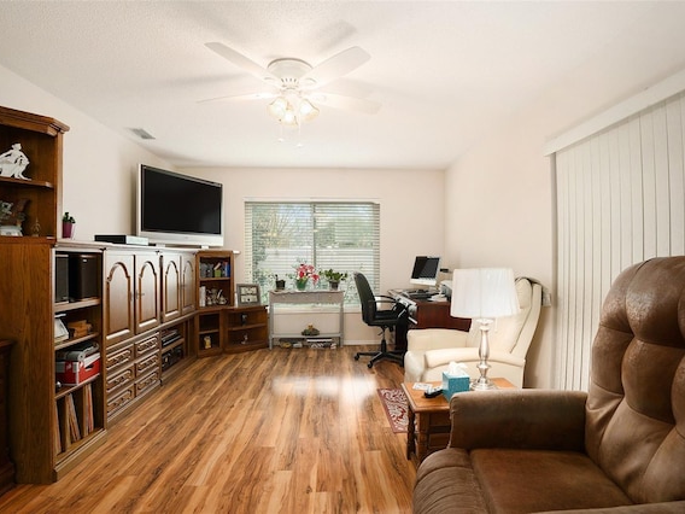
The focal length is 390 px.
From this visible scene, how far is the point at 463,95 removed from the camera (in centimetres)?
286

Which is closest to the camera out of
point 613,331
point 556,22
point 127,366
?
point 613,331

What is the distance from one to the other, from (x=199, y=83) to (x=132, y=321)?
1883 mm

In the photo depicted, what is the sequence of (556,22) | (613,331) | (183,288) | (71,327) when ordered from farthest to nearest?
(183,288) > (71,327) > (556,22) > (613,331)

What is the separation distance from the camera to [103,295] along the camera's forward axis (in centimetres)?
264

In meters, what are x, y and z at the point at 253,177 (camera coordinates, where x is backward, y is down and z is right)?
(-5.32, -1.07, -1.20)

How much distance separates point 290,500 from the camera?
6.21 feet

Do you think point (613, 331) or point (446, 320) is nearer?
point (613, 331)

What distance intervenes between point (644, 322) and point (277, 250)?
4600 mm

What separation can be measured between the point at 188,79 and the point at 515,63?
2124 mm

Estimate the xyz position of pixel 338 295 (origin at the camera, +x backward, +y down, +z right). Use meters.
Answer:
(-4.97, 0.49, -0.05)

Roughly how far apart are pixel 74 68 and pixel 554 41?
9.53ft

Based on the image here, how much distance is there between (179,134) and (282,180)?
5.36 ft

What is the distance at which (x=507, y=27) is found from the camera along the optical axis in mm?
1972

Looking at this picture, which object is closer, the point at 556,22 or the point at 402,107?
the point at 556,22

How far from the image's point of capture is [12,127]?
226cm

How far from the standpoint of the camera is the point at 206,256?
4.83m

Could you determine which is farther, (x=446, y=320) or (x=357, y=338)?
(x=357, y=338)

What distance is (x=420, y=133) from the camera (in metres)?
3.77

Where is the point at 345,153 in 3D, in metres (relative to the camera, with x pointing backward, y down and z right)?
(-4.56, -1.21, 0.04)

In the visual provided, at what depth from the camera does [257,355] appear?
480 cm

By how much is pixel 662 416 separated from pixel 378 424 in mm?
1921

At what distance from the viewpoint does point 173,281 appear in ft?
13.1
